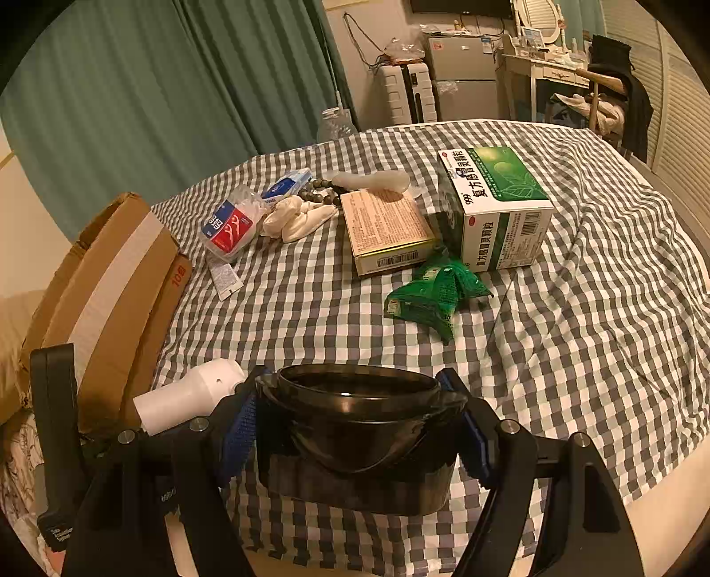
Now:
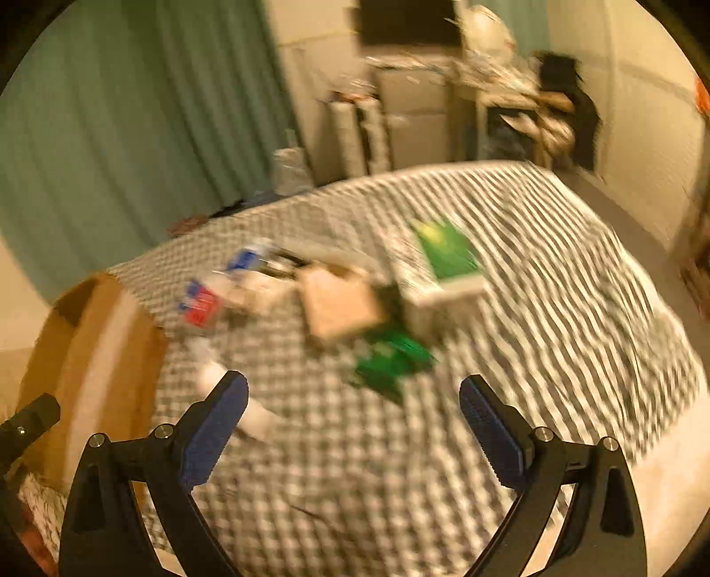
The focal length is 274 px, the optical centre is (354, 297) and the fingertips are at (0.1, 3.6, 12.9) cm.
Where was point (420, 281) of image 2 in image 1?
[479, 196]
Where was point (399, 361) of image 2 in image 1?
[449, 287]
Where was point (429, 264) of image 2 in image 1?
[489, 181]
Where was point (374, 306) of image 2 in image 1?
[421, 229]
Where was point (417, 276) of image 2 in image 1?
[475, 191]
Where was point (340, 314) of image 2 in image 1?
[383, 234]
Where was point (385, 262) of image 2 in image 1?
[436, 193]
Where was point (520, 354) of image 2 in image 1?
[581, 302]
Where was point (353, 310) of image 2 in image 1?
[398, 232]
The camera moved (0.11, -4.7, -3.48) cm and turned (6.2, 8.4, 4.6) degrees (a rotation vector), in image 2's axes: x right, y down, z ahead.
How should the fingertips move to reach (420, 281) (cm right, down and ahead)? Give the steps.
Match in image 1: (479, 196)
Lens distortion: too large to triangulate
Depth by eye ≈ 22.9 cm
Right of the camera ≈ 5.7 cm
Down from the camera ≈ -1.4 cm
From the fingertips = (right, down, depth) − fingertips = (5.7, -1.4, 22.9) − (0.1, 3.6, 12.9) = (5.6, -5.0, 10.0) cm
Between the fingers? no
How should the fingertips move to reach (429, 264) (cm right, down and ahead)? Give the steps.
Match in image 1: (489, 181)
Lens distortion: too large to triangulate
Depth by eye ≈ 23.8 cm
Right of the camera ≈ 6.7 cm
Down from the camera ≈ -3.0 cm
From the fingertips = (right, down, depth) − fingertips = (6.7, -3.0, 23.8) − (0.1, 3.6, 12.9) = (6.6, -6.6, 10.9) cm
Between the fingers? no
